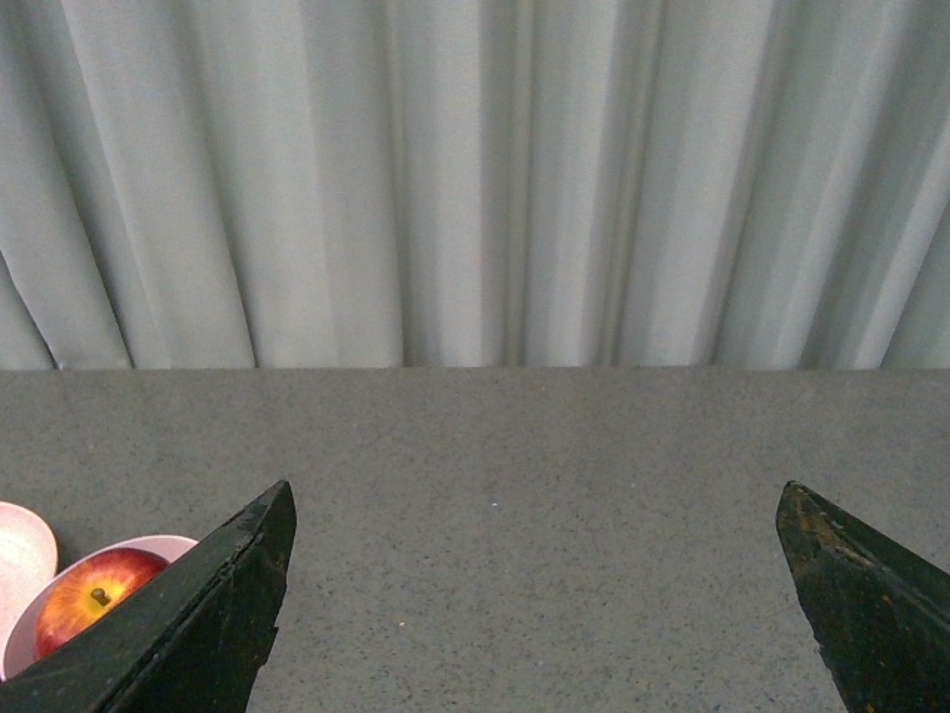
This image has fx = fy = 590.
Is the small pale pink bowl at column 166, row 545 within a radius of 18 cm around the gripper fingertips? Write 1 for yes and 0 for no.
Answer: 0
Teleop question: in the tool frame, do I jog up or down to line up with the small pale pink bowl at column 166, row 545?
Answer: Down
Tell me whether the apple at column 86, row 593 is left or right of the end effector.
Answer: Left
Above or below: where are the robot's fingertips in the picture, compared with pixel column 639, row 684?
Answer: Above
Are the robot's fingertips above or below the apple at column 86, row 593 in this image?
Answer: Above
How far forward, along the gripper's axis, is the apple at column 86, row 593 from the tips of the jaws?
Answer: 156 mm
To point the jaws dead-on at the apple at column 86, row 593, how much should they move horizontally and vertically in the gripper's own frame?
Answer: Left: 239 mm and down: 222 mm
